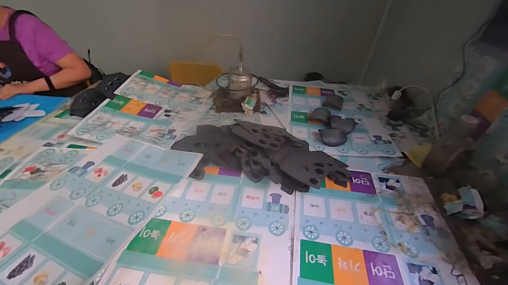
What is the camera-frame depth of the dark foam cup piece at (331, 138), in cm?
83.0
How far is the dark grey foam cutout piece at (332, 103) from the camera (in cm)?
104.7
